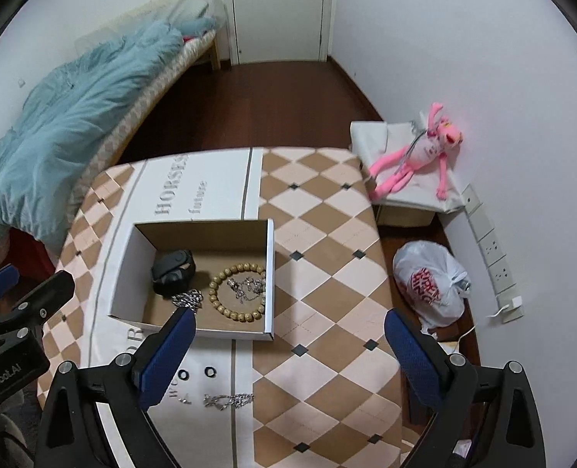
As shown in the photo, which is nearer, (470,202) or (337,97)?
(470,202)

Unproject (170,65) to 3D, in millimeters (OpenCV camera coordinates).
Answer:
(-570, -828, 833)

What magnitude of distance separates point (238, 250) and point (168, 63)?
43.67 inches

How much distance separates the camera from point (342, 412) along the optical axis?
0.664 ft

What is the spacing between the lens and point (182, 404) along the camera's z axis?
20.2cm

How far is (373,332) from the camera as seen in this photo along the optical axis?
0.25 metres

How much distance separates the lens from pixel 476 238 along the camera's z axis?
575 mm

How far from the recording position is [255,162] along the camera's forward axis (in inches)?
15.78

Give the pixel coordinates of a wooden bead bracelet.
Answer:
(237,291)

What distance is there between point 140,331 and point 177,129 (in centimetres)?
132.9

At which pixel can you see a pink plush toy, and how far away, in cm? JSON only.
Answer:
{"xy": [418, 154], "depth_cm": 68.9}

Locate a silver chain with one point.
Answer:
[230, 400]

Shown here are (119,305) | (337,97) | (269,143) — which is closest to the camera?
(119,305)

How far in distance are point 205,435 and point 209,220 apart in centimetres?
25.2

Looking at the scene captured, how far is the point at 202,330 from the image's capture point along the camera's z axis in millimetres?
194

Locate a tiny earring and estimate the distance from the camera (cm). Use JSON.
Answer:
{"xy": [183, 399], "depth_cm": 20.6}

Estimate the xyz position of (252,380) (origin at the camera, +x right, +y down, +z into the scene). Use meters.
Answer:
(-0.040, 0.161, 0.225)

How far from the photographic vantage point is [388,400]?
8.07 inches

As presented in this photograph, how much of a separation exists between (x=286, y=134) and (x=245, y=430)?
122.4cm

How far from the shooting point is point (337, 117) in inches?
50.18

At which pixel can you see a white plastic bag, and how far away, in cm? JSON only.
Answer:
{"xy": [432, 283], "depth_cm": 54.2}

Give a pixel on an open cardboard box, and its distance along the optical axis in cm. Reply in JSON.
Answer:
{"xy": [270, 273], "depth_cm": 21.8}

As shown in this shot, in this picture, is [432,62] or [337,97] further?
[337,97]
